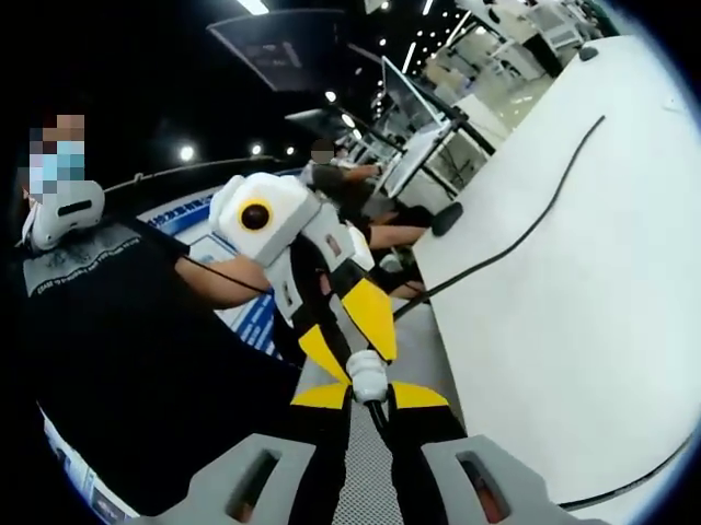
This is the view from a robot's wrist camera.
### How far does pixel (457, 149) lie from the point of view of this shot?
Maybe 183.0 cm.

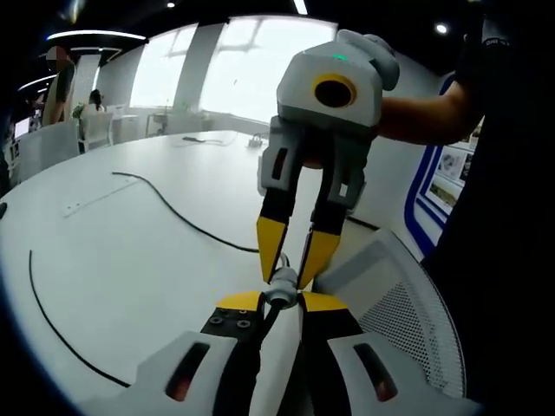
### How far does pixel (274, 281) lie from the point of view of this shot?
Maybe 12.4 cm.

